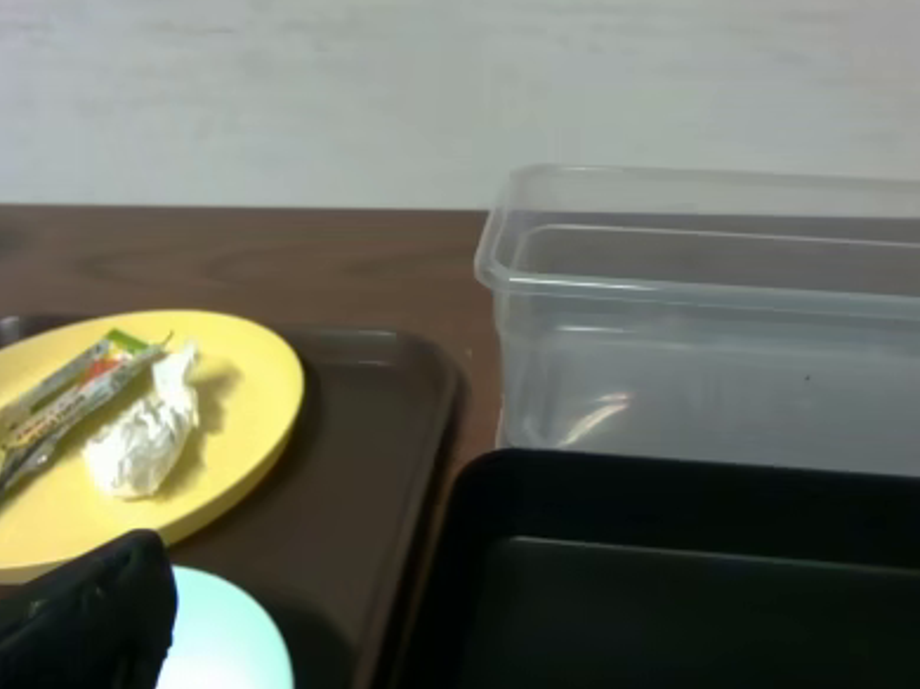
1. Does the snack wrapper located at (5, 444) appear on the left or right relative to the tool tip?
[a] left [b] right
a
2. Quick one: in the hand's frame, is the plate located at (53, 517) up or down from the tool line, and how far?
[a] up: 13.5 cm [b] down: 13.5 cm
b
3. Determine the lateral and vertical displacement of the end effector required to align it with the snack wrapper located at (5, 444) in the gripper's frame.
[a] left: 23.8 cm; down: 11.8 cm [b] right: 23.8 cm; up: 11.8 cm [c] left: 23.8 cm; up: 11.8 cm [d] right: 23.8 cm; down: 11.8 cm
a
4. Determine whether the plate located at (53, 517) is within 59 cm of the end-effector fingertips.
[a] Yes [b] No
a
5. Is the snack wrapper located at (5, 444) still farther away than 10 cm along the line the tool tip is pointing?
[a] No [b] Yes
b
